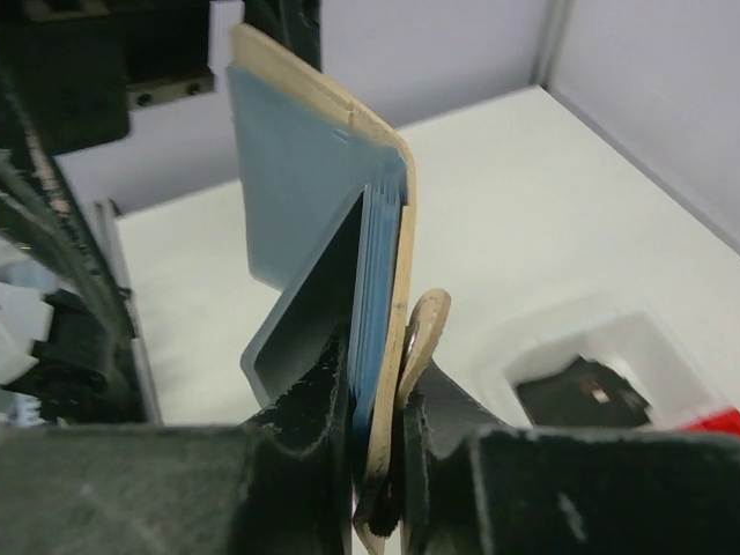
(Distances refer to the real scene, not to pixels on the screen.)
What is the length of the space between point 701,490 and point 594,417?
0.500 meters

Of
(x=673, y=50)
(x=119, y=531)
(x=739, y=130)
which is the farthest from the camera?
(x=673, y=50)

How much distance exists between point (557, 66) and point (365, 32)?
360mm

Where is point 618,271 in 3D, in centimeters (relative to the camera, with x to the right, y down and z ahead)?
(30.6, -0.8, 60.6)

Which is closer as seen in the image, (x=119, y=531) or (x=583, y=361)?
(x=119, y=531)

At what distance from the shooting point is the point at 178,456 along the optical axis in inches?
1.31

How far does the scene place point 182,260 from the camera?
63.1cm

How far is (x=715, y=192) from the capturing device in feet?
2.124

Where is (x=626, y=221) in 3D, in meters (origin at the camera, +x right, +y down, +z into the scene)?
(0.342, -0.075, 0.655)

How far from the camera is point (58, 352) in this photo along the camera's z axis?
0.393 m

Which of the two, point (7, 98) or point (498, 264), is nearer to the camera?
point (7, 98)

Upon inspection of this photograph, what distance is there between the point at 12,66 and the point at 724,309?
0.676 m

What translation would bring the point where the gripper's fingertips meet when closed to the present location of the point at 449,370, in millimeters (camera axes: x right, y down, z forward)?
(82, 82, 381)

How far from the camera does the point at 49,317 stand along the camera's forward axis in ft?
1.328

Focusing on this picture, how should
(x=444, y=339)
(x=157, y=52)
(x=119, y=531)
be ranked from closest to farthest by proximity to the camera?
(x=119, y=531) → (x=157, y=52) → (x=444, y=339)

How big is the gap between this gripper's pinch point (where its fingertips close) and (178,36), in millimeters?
130

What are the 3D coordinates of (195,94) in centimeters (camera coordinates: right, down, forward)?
(-7.0, -7.4, 20.2)

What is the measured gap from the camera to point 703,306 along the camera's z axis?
1.878 ft

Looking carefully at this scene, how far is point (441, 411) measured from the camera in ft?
0.275

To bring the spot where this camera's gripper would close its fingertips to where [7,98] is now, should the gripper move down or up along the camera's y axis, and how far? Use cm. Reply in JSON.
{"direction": "up", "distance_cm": 6.0}

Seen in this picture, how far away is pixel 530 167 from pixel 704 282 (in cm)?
27.4

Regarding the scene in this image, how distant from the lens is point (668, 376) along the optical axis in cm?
47.3

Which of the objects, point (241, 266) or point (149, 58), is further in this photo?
point (241, 266)

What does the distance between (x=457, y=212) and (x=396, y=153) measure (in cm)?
56.3

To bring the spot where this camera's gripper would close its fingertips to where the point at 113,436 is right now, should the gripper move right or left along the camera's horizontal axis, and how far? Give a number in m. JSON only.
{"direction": "left", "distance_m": 0.020}

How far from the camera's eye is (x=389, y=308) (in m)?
0.098

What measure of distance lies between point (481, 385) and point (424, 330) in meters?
0.423
